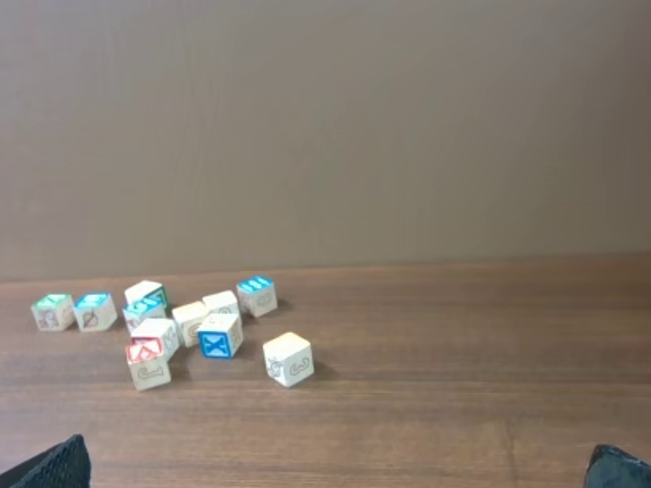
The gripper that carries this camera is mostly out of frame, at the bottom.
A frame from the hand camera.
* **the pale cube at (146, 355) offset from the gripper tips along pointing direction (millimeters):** 298
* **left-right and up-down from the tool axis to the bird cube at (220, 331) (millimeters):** left by 107, down by 164
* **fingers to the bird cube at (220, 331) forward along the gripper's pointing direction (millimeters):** 330
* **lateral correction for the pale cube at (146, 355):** left
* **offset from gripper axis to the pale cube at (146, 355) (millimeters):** left by 165, down by 169
